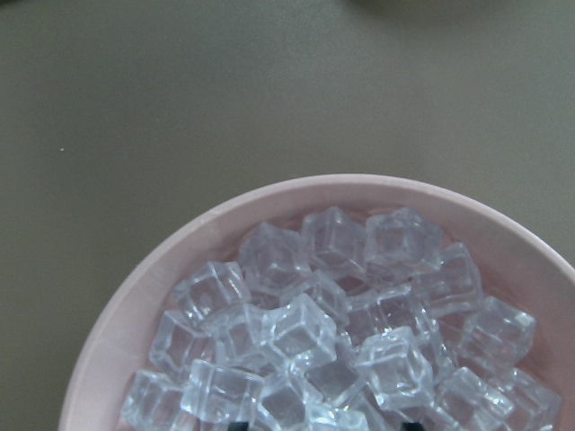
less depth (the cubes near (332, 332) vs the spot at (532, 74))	The cubes near (332, 332).
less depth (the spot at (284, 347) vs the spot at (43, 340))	The spot at (284, 347).
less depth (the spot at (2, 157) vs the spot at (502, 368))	The spot at (502, 368).
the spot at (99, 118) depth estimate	25.6 cm.
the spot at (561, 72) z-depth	24.4 cm.
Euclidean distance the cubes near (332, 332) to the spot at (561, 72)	20.7 cm.
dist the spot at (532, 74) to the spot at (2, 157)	32.5 cm.
